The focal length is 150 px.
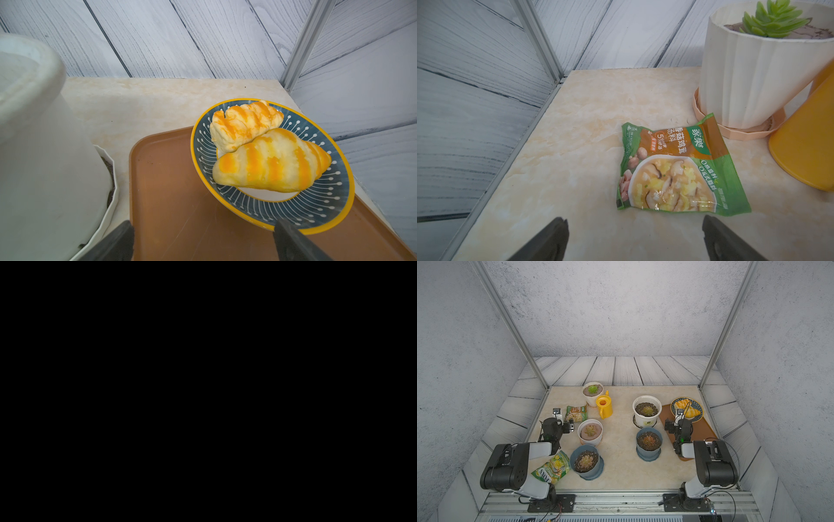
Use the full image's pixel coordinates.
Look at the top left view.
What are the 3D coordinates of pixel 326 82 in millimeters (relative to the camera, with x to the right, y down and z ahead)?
(284, -123, 342)

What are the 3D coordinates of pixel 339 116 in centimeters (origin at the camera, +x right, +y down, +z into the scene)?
(28.9, -4.7, 31.5)

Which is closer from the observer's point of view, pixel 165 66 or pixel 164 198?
pixel 164 198

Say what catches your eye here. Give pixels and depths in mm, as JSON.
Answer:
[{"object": "brown tray", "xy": [180, 203], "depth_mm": 174}]

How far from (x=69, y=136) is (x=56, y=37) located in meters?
0.375

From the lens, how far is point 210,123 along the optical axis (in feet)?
0.742

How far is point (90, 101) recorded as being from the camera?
303mm

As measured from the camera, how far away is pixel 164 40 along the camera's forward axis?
0.338 m

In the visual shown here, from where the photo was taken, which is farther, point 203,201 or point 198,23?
point 198,23

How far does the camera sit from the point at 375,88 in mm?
260

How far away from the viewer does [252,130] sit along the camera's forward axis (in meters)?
0.192

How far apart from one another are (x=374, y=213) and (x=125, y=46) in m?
0.517

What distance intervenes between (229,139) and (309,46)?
13.81 inches

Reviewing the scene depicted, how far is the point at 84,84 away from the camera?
1.132ft

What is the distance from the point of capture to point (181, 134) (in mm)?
241

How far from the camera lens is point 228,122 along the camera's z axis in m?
0.197

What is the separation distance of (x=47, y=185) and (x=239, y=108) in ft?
0.663

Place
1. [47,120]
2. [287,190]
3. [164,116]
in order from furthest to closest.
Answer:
[164,116], [287,190], [47,120]
